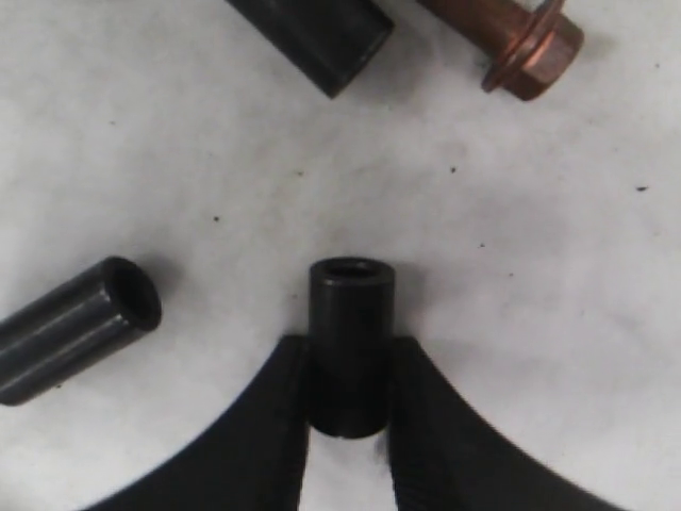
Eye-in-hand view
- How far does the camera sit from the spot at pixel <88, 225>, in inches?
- Depth: 4.3 inches.
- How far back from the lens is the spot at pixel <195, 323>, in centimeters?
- 11.6 centimeters.
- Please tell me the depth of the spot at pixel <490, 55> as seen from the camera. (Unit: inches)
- Depth: 3.8 inches.
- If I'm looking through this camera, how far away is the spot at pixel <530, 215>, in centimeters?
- Looks like 11.0 centimeters.
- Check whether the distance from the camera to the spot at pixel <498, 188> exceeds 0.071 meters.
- yep
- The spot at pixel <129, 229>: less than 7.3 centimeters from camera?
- nope
